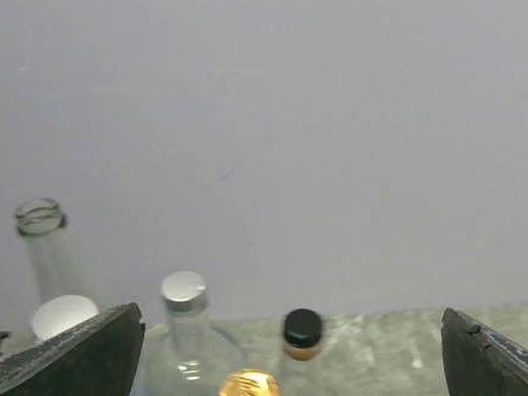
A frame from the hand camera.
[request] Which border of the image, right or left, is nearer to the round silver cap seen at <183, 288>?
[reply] left
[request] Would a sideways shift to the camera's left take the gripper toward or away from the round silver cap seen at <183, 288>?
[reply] toward
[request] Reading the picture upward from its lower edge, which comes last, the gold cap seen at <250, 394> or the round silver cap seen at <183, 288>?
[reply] the round silver cap
